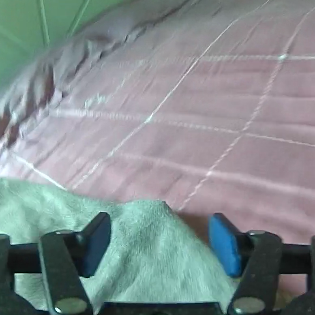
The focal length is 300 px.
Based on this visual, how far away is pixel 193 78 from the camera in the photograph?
1.537 ft

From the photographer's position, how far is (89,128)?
507mm

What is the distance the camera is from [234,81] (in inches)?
16.08

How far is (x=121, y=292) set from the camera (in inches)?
8.61

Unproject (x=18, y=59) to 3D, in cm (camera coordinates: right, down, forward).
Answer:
(-50.9, -35.6, 99.1)

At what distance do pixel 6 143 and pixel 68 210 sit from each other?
0.399 m

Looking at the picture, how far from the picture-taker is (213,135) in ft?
1.133

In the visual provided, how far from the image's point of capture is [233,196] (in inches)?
10.52

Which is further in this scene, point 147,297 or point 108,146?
point 108,146

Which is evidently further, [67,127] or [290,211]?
[67,127]

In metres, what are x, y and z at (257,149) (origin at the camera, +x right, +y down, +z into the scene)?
(0.101, -0.008, 0.297)

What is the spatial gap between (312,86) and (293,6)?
0.344m

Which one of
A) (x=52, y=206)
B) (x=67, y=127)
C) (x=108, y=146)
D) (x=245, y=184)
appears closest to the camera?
(x=245, y=184)

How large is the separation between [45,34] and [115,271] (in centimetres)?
106.4

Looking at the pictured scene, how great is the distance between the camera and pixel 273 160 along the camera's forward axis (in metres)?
0.276

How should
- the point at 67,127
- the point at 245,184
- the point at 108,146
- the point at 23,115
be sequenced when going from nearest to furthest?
1. the point at 245,184
2. the point at 108,146
3. the point at 67,127
4. the point at 23,115

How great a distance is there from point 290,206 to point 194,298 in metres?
0.109

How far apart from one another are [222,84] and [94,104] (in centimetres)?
27.2

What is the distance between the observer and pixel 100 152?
427mm

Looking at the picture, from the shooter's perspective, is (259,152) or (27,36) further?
(27,36)

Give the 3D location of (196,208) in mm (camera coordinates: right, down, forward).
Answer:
(36, 47, 275)

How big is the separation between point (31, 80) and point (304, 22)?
26.03 inches

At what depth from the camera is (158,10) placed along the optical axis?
0.918m
